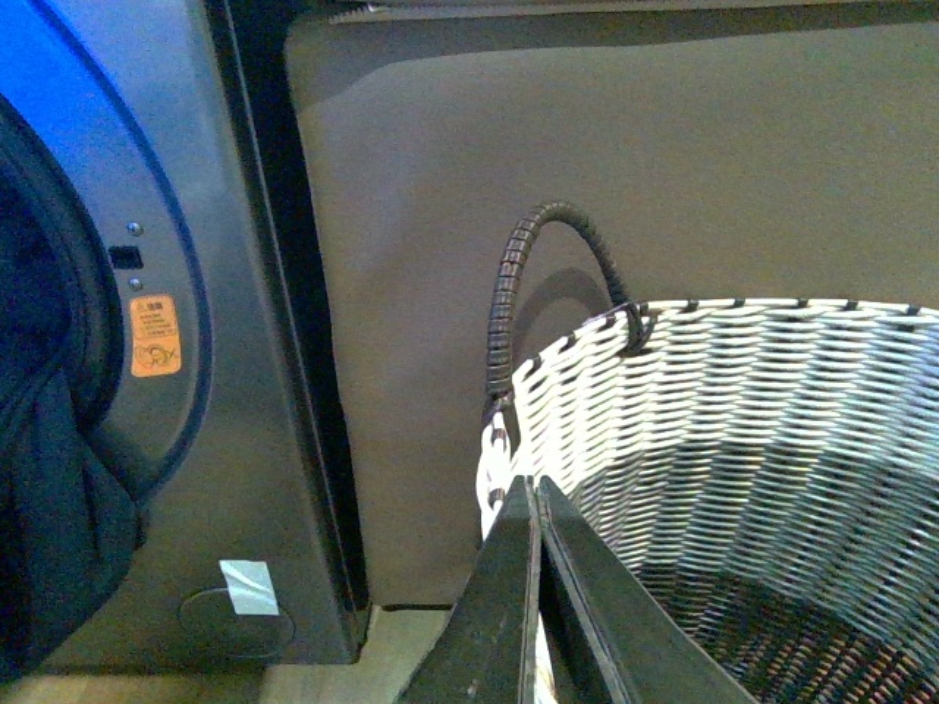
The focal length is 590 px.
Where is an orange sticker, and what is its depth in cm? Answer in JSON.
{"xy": [154, 333], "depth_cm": 41.0}
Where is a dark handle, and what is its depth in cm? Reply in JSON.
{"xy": [503, 305], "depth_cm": 27.6}
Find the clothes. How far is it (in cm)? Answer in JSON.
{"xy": [52, 486], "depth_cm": 42.7}
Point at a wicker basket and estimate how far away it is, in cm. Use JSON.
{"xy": [734, 427], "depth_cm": 44.9}
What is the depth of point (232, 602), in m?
0.553
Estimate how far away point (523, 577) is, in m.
0.072
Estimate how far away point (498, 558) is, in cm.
7.6
